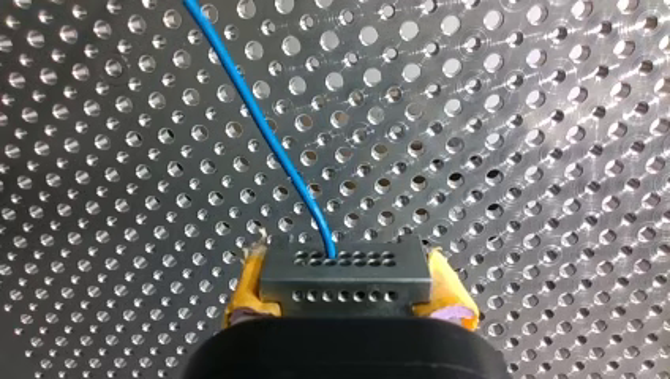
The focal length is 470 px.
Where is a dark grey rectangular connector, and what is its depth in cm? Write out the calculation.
Position in the image: (368, 283)
Edge pixels: (261, 277), (430, 277)
Size in the image = 430 − 261 = 169 px
Physical size ≈ 4.4 cm
Depth = focal length × physical size ÷ size in the image = 470 × 4.4 ÷ 169 = 12.2 cm
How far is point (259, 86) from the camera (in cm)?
25.7
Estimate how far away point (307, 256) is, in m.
0.134
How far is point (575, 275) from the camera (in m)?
0.277
